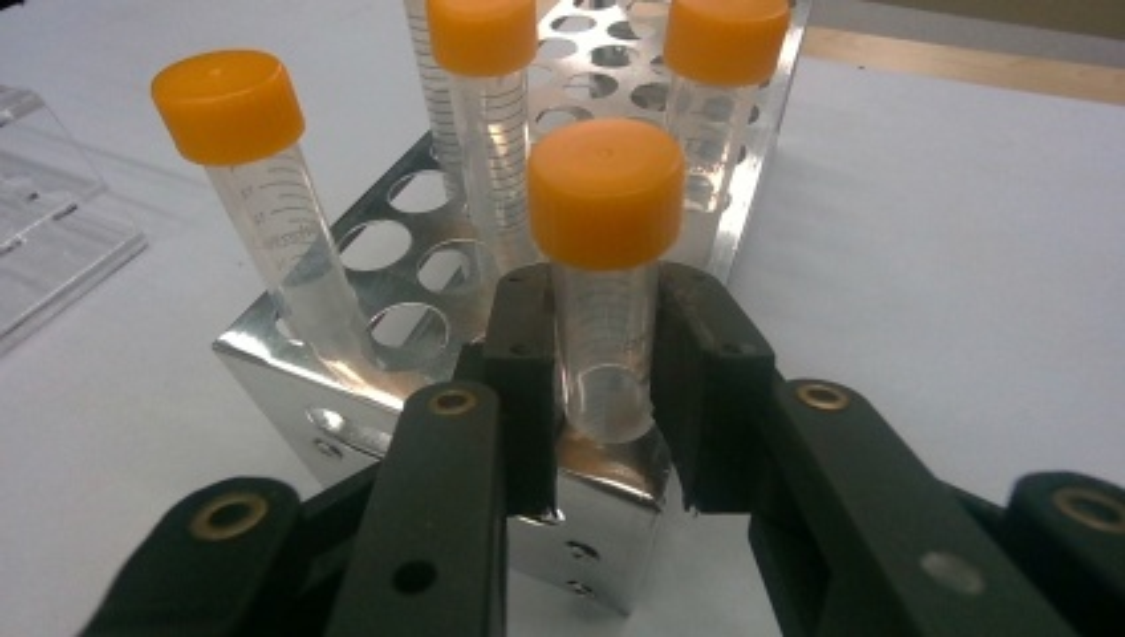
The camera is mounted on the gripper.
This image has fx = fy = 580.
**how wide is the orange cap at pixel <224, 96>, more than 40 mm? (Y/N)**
N

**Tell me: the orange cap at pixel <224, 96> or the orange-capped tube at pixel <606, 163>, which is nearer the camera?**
the orange-capped tube

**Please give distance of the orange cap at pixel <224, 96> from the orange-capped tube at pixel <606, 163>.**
~64 mm

